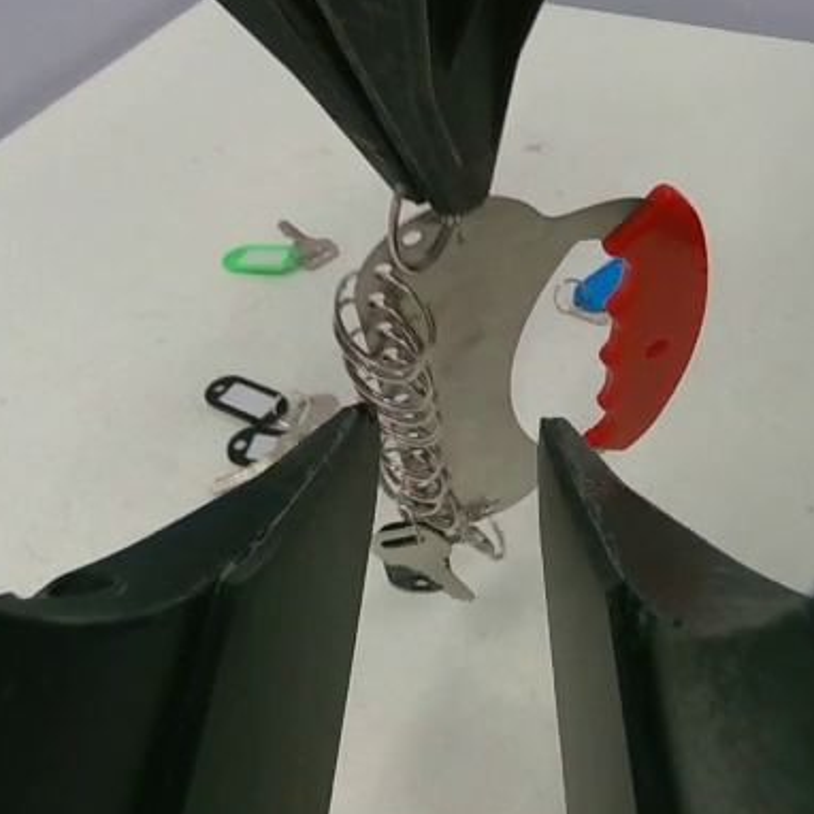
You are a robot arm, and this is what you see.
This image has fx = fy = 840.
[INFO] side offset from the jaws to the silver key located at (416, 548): left by 1.5 centimeters
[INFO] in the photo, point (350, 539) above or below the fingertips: below
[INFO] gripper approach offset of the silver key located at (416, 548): 2.7 centimeters
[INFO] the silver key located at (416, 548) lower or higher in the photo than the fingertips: lower
